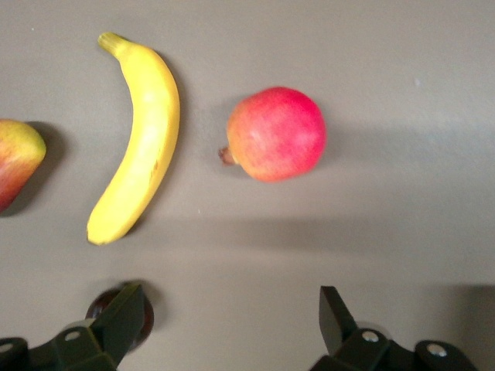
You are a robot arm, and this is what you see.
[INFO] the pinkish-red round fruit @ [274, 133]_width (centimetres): 7.5
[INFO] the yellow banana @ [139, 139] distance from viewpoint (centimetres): 24.7
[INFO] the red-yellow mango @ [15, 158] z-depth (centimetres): 25.2
